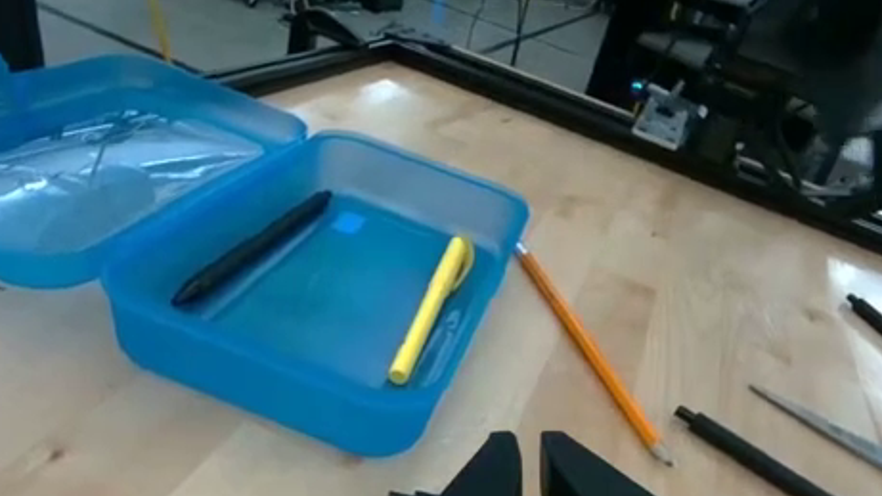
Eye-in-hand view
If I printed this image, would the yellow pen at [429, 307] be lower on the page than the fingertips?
no

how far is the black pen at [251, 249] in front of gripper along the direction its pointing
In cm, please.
20.2 cm

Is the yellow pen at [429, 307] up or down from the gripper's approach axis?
down

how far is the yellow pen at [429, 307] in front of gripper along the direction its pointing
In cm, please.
18.3 cm

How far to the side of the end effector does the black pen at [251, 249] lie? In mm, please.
116 mm left

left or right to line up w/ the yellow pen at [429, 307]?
left

